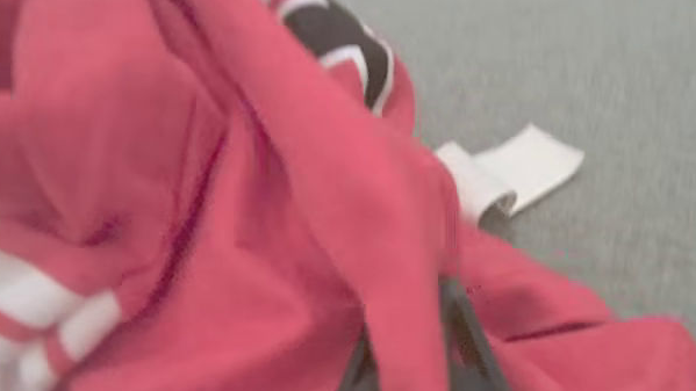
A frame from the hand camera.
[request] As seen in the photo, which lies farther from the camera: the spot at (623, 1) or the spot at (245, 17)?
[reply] the spot at (623, 1)
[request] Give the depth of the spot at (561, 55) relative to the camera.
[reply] approx. 21.3 cm
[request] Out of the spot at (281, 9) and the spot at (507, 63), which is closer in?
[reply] the spot at (281, 9)
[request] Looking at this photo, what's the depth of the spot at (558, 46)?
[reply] approx. 21.7 cm
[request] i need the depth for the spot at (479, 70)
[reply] approx. 21.3 cm
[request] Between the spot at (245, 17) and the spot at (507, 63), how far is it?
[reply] approx. 12.4 cm
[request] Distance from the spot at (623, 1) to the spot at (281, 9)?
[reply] approx. 16.9 cm
